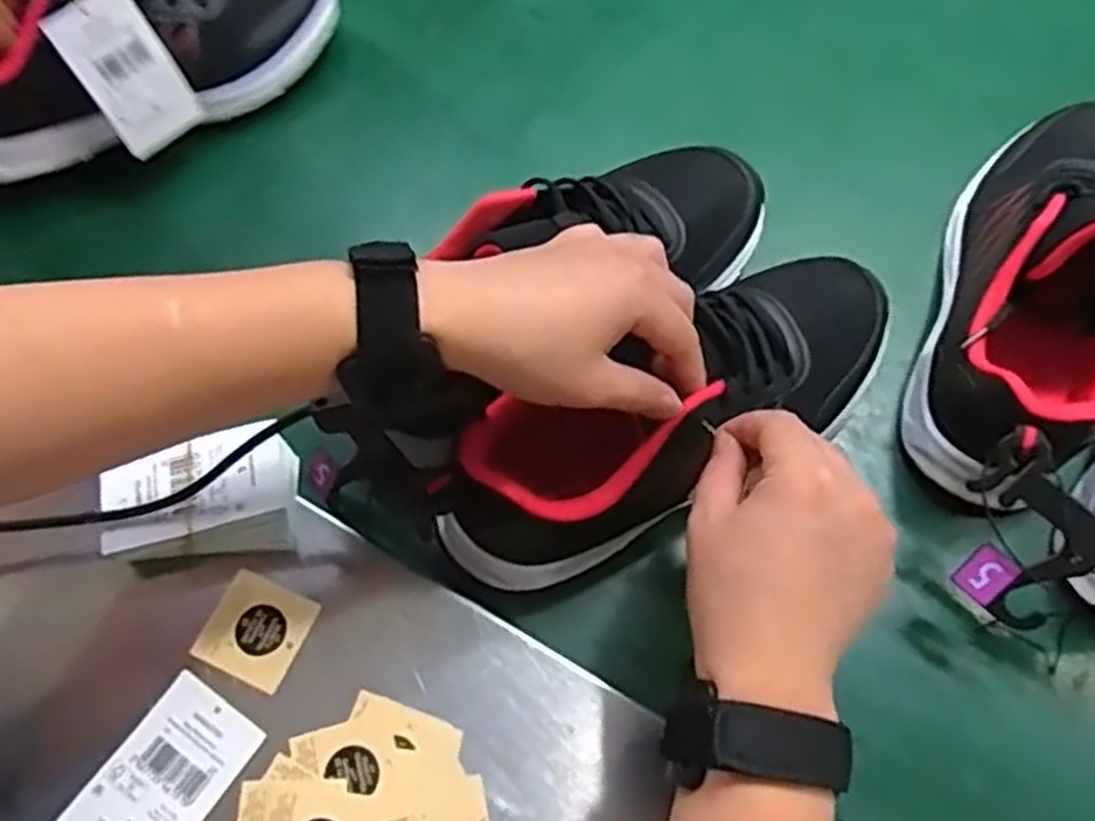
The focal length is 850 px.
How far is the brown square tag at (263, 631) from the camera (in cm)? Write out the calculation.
Opposite edges: (280, 584), (229, 675)
Physical size ≈ 4.8 cm
Size in the image = √((280 − 229)² + (675 − 584)²) = 104 px
Depth = focal length × physical size ÷ size in the image = 850 × 4.8 ÷ 104 = 39.2 cm
